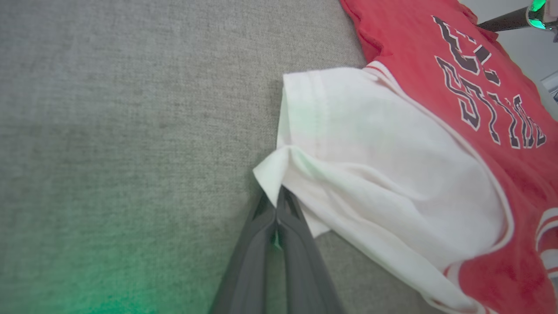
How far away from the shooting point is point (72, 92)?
0.264 ft

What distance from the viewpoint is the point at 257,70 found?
0.109 m

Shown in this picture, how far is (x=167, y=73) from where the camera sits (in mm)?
94

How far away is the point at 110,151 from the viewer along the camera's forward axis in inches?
3.07

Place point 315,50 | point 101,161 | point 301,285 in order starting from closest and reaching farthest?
point 301,285, point 101,161, point 315,50

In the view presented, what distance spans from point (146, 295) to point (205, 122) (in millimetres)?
66

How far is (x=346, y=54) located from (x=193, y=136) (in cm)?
10.6

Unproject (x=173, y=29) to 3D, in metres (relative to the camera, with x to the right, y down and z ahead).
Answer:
(-0.051, -0.060, 0.104)

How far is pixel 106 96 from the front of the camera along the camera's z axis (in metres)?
0.083

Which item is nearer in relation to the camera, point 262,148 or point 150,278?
point 150,278

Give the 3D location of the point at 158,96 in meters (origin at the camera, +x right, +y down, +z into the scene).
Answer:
(-0.050, -0.023, 0.089)

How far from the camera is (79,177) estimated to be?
73mm

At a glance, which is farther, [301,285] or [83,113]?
[83,113]

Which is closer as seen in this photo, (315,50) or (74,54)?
(74,54)

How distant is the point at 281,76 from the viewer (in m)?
0.112

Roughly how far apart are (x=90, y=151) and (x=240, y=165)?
2.16 inches

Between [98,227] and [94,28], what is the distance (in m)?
0.088

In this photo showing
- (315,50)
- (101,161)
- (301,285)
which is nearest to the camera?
(301,285)

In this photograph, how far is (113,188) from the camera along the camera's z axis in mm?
75

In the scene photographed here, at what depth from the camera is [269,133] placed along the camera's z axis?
99 mm

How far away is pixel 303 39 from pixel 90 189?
12.6 cm

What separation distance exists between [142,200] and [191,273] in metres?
0.031

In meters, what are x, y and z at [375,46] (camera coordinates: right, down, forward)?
(0.072, -0.076, 0.155)
